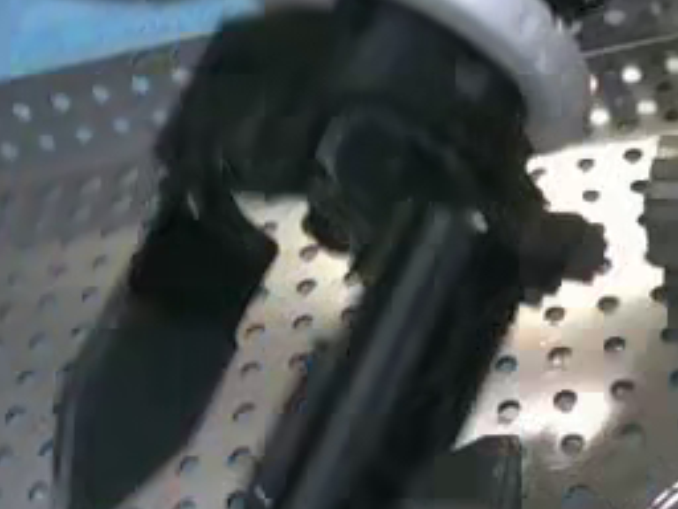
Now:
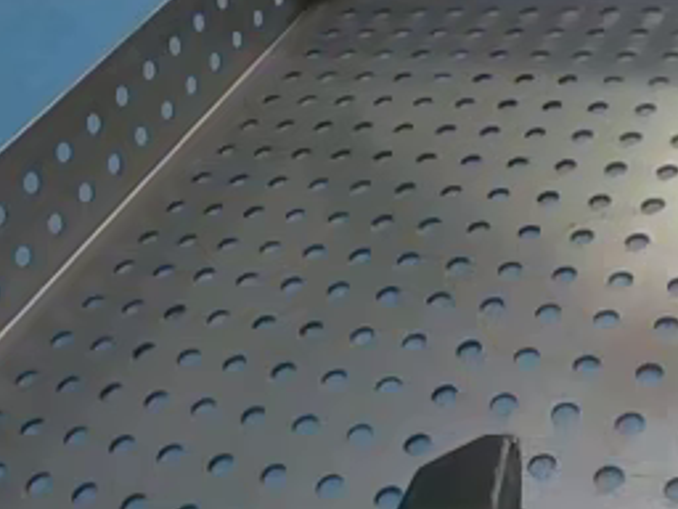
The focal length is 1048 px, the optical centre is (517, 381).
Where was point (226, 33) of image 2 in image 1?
out of view
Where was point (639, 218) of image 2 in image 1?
hidden
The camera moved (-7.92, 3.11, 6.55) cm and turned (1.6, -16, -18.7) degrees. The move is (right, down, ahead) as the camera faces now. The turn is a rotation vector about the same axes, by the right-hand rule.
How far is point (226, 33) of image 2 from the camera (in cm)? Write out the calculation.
Same point in image 1: out of view, so can't triangulate
Depth by eye ~ 36.6 cm
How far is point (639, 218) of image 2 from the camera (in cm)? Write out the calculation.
Same point in image 1: hidden, so can't triangulate
Depth by eye ~ 27.2 cm
